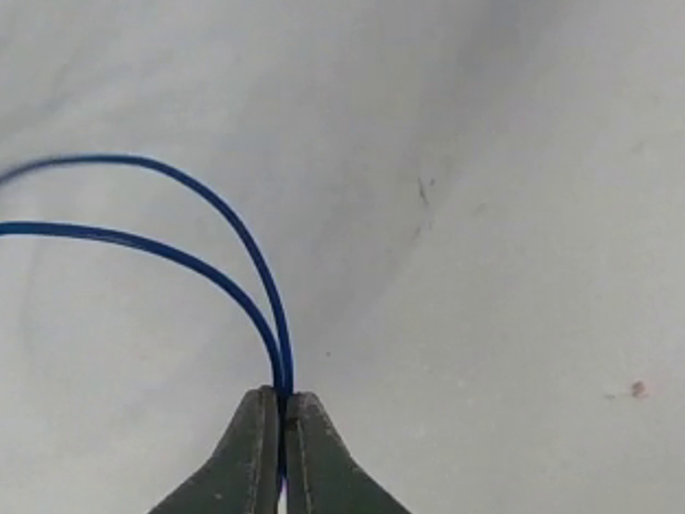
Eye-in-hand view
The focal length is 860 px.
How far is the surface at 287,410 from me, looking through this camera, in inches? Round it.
5 in
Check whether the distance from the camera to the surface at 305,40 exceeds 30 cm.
No
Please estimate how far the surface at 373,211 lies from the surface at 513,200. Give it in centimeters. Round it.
3 cm
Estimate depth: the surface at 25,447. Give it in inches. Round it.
8 in
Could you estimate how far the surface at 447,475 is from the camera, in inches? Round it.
8 in
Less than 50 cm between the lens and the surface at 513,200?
Yes
